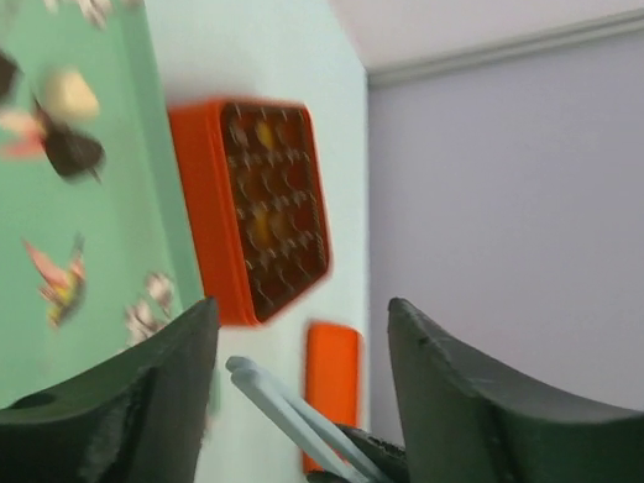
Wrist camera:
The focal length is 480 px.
the point at [172, 66] or the point at [137, 283] farther away: point at [172, 66]
lens-to-point at [33, 180] distance (inches): 10
the point at [178, 361]/the point at [386, 77] farther from lens: point at [386, 77]
viewer distance to the point at [157, 121] (inches): 14
the point at [544, 132] z distance from camera (inches): 33
